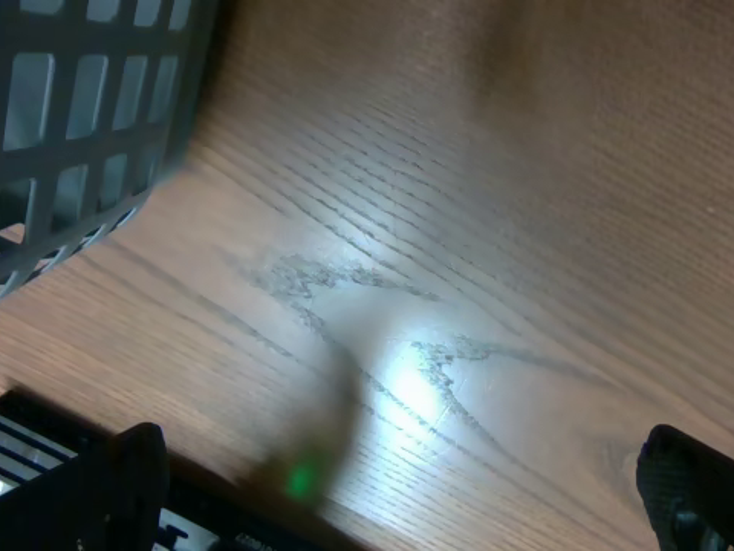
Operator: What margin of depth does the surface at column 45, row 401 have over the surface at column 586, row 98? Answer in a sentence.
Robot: It's 14.0 centimetres farther away.
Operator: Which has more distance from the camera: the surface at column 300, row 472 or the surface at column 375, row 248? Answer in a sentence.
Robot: I think the surface at column 300, row 472.
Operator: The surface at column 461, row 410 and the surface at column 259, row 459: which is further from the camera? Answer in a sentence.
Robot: The surface at column 259, row 459 sits farther back.
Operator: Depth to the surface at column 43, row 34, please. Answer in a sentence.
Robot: I'd estimate 12.8 centimetres.
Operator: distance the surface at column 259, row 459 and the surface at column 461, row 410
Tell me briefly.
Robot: roughly 13.9 centimetres
